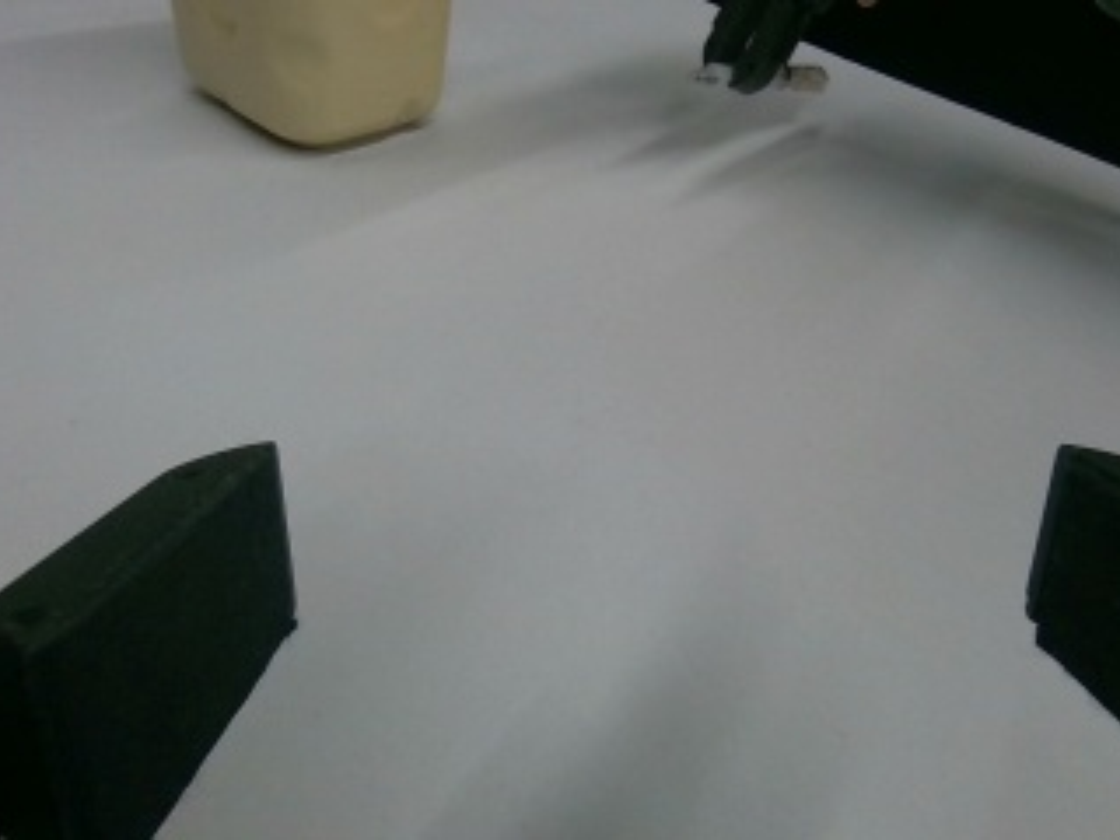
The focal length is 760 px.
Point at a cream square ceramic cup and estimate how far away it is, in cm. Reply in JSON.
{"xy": [320, 64], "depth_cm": 26.0}
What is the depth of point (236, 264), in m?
0.232
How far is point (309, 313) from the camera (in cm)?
22.2
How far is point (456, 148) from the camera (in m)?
0.317
